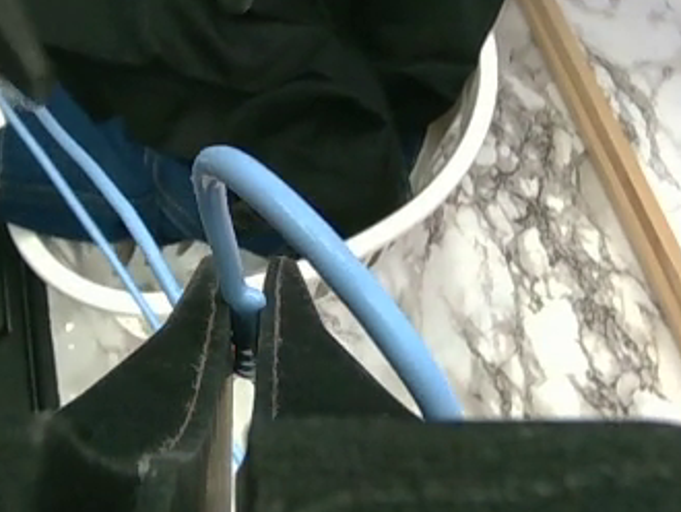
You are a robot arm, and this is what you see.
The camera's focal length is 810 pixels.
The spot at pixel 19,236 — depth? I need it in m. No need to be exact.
Close to 0.44 metres.
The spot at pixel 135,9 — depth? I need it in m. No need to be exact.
Close to 0.53 metres.
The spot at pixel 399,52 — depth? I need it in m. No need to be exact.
Close to 0.54 metres.
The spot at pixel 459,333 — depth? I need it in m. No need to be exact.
Close to 0.61 metres.
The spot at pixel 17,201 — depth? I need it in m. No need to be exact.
Close to 0.42 metres.
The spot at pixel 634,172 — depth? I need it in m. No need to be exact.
Close to 0.64 metres.
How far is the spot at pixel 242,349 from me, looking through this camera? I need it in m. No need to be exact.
The camera is 0.11 metres from the spot at pixel 242,349.
